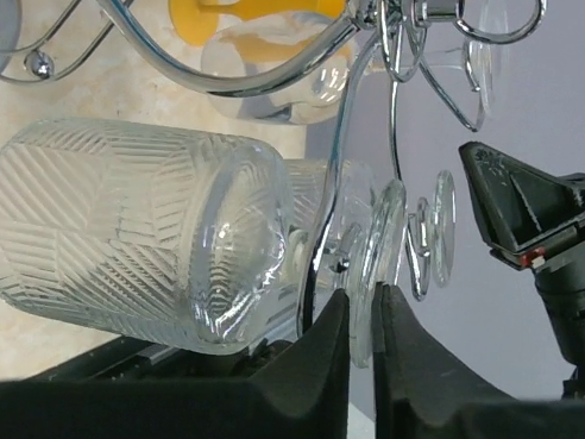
The spot at pixel (4, 25) sits 380mm from the camera.
From where the picture was taken, the spot at pixel (331, 268) is about 137mm away.
The spot at pixel (1, 137) appears at a camera distance of 409mm.
The camera is separated from the spot at pixel (0, 361) by 441mm.
The spot at pixel (253, 13) has a depth from the camera of 497mm.
From the lens, the spot at pixel (21, 289) is about 152mm away.
distance from the spot at pixel (21, 289) to the spot at pixel (1, 137) is roughly 301mm
